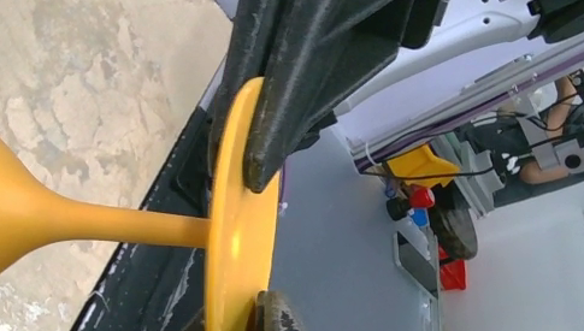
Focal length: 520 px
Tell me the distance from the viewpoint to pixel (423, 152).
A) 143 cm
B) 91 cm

B

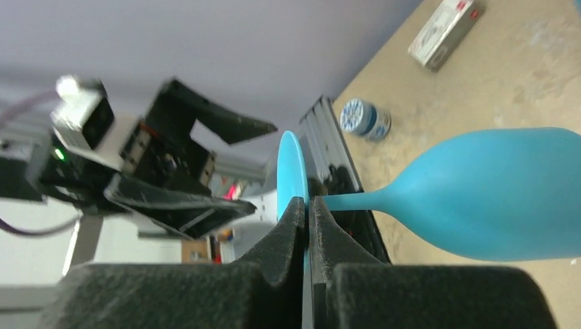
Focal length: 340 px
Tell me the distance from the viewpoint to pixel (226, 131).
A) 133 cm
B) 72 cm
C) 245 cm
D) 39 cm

D

